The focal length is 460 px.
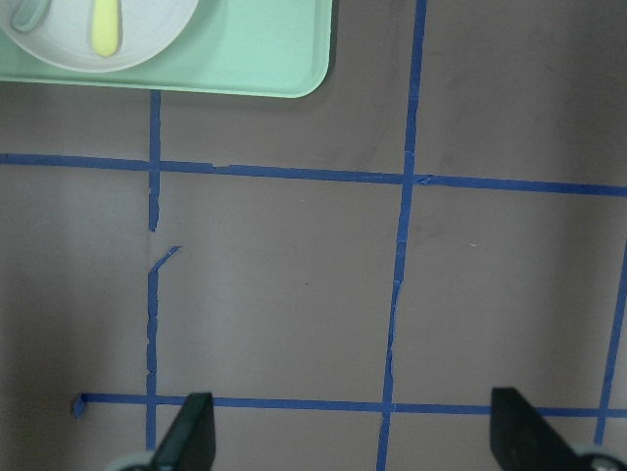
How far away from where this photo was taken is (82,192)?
1.415 ft

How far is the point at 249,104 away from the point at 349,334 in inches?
9.65

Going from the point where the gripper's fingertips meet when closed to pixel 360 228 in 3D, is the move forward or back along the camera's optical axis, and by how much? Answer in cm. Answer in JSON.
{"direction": "forward", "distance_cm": 28.7}

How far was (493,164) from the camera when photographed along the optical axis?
44.6 centimetres

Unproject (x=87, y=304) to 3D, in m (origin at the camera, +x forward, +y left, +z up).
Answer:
(0.445, 0.223, -0.066)

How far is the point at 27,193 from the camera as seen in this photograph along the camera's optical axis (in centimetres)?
42.9

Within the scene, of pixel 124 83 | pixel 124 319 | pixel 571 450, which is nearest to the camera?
pixel 571 450

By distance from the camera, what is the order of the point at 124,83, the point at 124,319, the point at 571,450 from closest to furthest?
the point at 571,450, the point at 124,83, the point at 124,319

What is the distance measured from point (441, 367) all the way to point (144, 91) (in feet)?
1.308

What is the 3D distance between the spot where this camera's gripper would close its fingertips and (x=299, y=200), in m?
0.297

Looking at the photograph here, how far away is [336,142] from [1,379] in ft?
1.333

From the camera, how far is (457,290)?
0.461 m

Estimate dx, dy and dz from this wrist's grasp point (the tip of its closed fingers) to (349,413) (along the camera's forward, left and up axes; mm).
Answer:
(313, -24, -125)

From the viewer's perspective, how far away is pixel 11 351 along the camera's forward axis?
0.448 meters

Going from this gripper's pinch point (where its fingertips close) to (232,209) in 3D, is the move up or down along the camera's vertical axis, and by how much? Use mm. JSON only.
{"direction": "up", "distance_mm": 85}

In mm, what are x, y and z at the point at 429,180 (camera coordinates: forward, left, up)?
(445, -112, 56)

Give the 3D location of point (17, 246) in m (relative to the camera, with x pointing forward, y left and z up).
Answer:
(0.435, 0.286, -0.009)

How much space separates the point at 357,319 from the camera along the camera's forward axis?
46.0 cm

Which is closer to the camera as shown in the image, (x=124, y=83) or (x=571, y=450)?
(x=571, y=450)

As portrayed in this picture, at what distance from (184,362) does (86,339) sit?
99 mm

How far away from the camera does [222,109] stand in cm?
42.7

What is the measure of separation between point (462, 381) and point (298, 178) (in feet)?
0.887

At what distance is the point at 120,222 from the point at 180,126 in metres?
0.109

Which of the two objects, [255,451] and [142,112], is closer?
[142,112]

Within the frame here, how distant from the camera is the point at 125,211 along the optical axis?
0.435 meters

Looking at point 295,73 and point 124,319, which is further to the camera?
point 124,319

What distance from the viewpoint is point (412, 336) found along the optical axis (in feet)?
1.526
